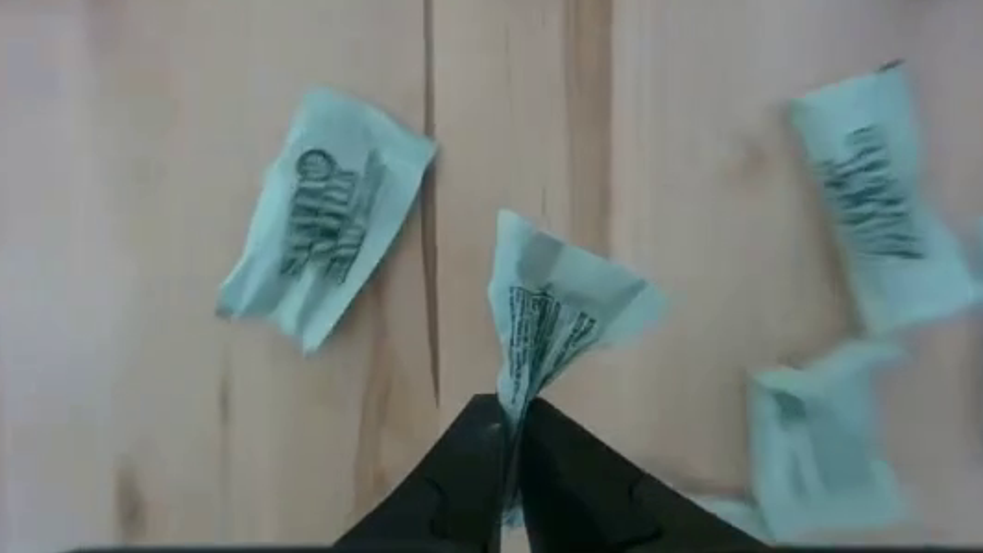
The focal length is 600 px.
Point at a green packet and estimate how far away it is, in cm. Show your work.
Pixel: (346, 172)
Opposite edges: (275, 323), (378, 110)
Span in the image = √((378 − 275)² + (323 − 110)²) = 237 px
True span ≈ 5.8 cm
Distance = focal length × true span ÷ span in the image = 600 × 5.8 ÷ 237 = 14.7 cm
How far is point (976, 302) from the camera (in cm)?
14.4
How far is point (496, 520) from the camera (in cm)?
6.4
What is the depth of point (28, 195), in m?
0.152
